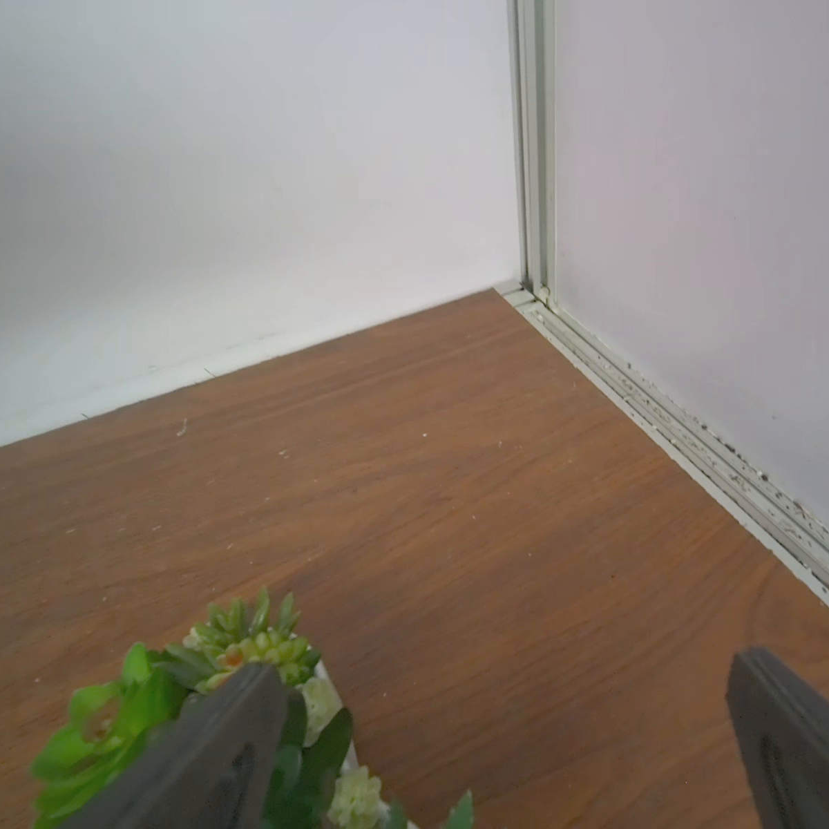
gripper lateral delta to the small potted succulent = left 4.8 centimeters
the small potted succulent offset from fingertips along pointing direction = 1.4 centimeters
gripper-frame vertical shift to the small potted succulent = down 6.7 centimeters
